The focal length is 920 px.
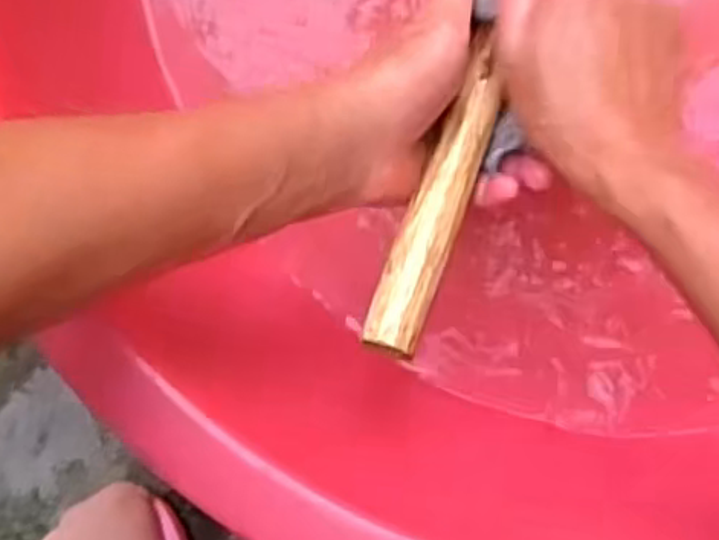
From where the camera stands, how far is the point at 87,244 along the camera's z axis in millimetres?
303

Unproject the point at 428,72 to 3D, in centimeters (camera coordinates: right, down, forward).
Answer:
(2.9, -8.3, 37.7)

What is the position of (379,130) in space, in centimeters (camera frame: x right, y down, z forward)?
(0.9, -5.7, 37.3)

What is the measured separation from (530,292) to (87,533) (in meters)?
0.274

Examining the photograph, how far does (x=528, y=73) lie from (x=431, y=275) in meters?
0.096

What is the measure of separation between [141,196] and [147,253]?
0.072 feet

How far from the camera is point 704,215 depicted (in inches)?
12.79

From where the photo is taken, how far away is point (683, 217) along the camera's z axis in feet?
1.072

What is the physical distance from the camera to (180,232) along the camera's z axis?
333mm

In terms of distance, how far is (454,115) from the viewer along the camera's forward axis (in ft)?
1.366

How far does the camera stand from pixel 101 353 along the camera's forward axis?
0.384 m

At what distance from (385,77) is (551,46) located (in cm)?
7.0

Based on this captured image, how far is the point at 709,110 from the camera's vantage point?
1.550 ft

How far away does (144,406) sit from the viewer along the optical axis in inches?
14.97

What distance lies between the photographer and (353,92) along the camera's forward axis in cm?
36.3

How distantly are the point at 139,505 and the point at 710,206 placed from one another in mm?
356

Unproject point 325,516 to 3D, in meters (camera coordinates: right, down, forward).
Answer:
(-0.012, 0.095, 0.370)

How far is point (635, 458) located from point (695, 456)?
0.031 m
